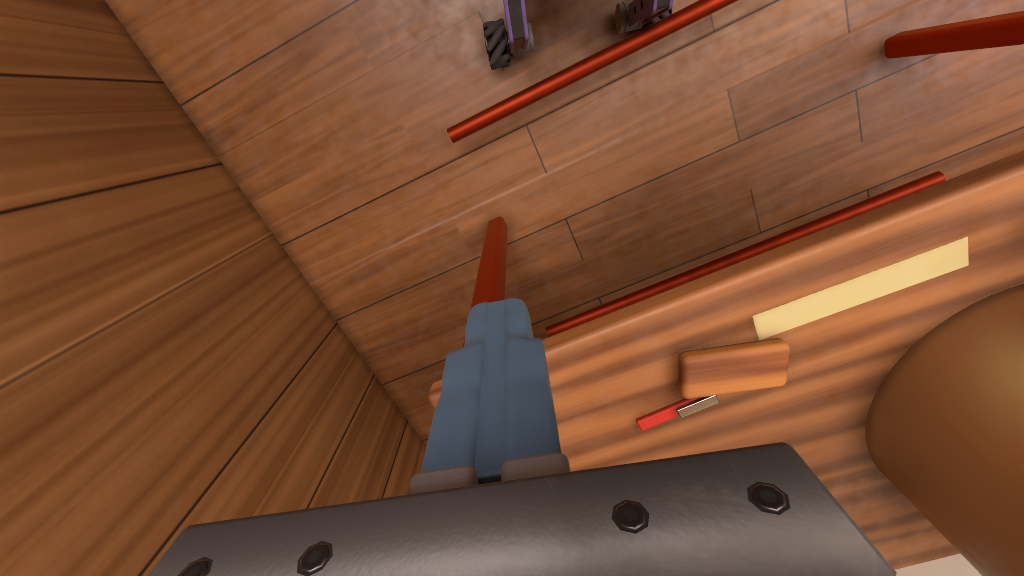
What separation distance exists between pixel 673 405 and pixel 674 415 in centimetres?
1.4

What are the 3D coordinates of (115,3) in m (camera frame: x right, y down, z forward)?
(-0.946, -0.679, 1.004)

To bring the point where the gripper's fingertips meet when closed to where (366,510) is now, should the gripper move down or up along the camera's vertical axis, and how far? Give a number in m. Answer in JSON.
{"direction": "down", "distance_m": 0.017}

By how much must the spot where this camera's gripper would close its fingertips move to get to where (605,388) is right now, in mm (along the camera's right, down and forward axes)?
(117, 106, 360)

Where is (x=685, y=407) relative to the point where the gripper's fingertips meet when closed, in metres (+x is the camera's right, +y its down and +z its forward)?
(0.212, 0.127, 0.355)

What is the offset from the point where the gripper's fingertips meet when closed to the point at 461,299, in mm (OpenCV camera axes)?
(-156, 19, 1171)

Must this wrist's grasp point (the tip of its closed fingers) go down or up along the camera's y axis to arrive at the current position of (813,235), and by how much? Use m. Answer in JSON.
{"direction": "up", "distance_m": 0.074}

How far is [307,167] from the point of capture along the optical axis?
1.159m

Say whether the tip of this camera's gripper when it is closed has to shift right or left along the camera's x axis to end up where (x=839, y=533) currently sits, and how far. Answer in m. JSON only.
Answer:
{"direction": "right", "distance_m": 0.041}

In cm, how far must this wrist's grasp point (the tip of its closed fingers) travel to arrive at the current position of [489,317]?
1.9

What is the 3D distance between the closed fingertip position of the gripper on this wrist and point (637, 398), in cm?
41.6

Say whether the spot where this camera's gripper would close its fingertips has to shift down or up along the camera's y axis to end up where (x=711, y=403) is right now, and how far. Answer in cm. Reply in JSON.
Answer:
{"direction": "down", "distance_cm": 12.2}

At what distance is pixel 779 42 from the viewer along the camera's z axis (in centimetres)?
103.5

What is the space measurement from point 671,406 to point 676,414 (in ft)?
0.042

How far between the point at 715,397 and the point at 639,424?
9.5 centimetres

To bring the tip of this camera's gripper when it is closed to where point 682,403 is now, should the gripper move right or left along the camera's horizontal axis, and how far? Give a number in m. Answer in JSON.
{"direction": "right", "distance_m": 0.211}

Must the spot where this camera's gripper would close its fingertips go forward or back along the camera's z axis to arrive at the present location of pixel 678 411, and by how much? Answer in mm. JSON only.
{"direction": "forward", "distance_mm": 357}

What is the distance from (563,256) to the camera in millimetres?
1265

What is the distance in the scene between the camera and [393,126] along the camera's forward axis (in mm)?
1116

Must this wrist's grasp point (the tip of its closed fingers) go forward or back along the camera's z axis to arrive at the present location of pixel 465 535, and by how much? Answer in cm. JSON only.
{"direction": "back", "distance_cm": 9.6}
